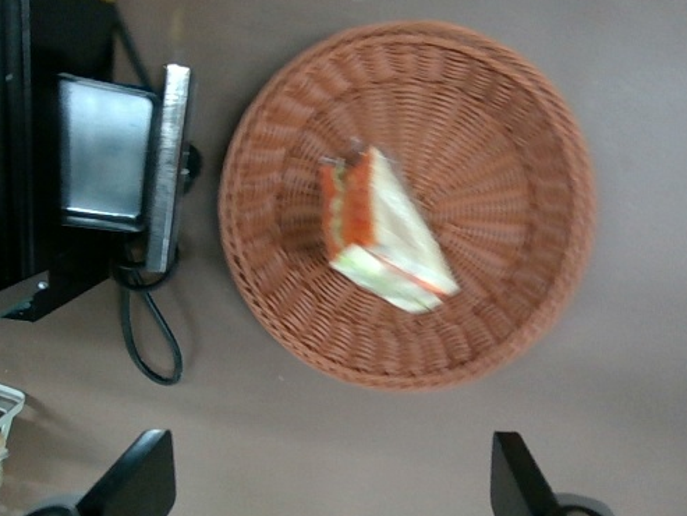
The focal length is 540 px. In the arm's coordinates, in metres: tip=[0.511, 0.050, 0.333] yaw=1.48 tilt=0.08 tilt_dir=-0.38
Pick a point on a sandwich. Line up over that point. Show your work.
Sandwich: pixel (379, 232)
Going straight down, the gripper lands at: (364, 269)
Gap right in the image ~ 0.011 m
Gap up in the image ~ 0.026 m
Image right, in the arm's axes = (cos(yaw), sin(yaw)) = (cos(1.48), sin(1.48)) = (0.091, 0.996)
Image up, in the arm's axes = (-sin(yaw), cos(yaw)) = (-0.996, 0.091)
Move = gap right * image right + gap up * image up = 0.011 * (0.091, 0.996) + 0.026 * (-0.996, 0.091) = (-0.025, 0.013) m
Target = tip + move = (0.511, 0.050) + (-0.025, 0.013) = (0.486, 0.063) m
Length of the move = sqrt((-0.025)**2 + 0.013**2) = 0.028 m
Lined up to begin with (within 0.02 m)? 0.028 >= 0.02, so no
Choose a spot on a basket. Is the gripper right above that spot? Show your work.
Basket: pixel (513, 202)
Going straight down, the gripper lands at: (364, 269)
Gap right in the image ~ 0.123 m
Gap up in the image ~ 0.031 m
Image right, in the arm's axes = (cos(yaw), sin(yaw)) = (cos(1.48), sin(1.48)) = (0.091, 0.996)
Image up, in the arm's axes = (-sin(yaw), cos(yaw)) = (-0.996, 0.091)
Move = gap right * image right + gap up * image up = 0.123 * (0.091, 0.996) + 0.031 * (-0.996, 0.091) = (-0.020, 0.125) m
Target = tip + move = (0.511, 0.050) + (-0.020, 0.125) = (0.491, 0.175) m
Length of the move = sqrt((-0.020)**2 + 0.125**2) = 0.127 m
Lined up (within 0.02 m)? 0.127 >= 0.02, so no
